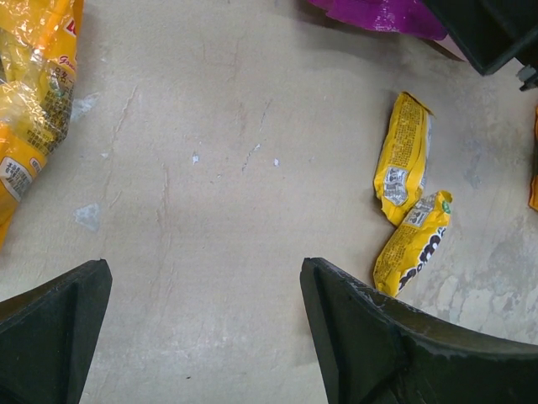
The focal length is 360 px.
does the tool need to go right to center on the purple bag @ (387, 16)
yes
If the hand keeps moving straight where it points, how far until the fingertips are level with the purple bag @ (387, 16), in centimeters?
22.1 cm ahead.
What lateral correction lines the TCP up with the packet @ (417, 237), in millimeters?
Maybe 177 mm to the right.
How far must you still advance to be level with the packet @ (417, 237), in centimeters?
Something like 11.1 cm.
